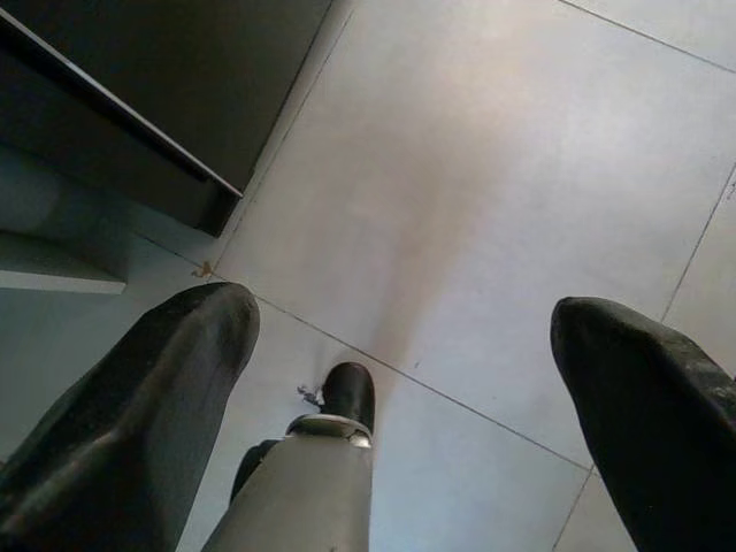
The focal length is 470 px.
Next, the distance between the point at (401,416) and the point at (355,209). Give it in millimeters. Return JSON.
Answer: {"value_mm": 288}
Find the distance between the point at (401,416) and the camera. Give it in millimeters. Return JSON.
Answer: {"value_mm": 621}
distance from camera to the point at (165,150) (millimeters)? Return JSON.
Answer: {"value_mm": 454}
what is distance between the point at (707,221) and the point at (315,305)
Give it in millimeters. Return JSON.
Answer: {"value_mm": 537}
